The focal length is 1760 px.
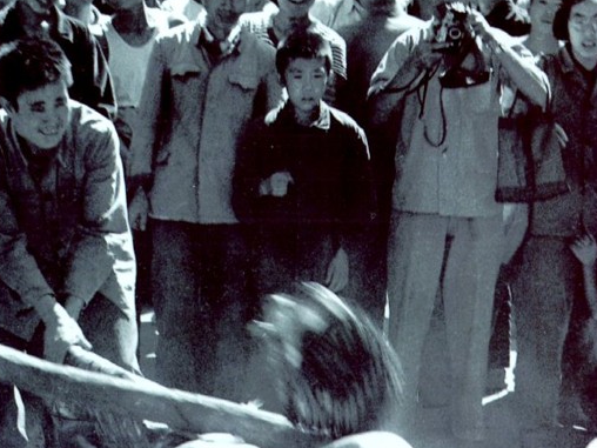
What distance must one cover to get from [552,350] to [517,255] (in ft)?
1.50

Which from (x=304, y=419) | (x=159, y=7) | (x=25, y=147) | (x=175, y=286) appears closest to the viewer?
(x=304, y=419)

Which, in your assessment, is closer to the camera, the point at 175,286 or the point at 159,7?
the point at 175,286

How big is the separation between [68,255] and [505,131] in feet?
7.58

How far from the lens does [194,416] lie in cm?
499

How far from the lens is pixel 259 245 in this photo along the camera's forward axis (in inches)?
284

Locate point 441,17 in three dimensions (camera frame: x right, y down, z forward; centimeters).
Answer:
(59, -85, 729)

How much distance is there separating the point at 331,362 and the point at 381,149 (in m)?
2.94

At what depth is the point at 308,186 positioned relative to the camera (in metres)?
7.08

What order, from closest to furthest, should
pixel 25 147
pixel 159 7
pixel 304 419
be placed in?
pixel 304 419, pixel 25 147, pixel 159 7

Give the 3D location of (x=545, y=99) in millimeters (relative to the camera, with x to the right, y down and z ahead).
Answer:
(1063, -535, 7608)

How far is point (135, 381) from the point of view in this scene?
17.4ft

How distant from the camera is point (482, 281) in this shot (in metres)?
7.75

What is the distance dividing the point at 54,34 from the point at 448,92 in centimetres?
168

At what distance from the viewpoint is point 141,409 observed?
5.13m

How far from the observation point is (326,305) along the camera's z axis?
477 centimetres

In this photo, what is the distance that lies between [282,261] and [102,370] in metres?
1.75

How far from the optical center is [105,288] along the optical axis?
6235 mm

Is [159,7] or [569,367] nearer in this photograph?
[569,367]

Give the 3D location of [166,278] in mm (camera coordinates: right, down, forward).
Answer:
(-550, 225, 7305)

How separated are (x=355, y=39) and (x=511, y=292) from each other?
4.44ft

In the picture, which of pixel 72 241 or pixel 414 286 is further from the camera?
pixel 414 286

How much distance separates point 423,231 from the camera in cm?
758
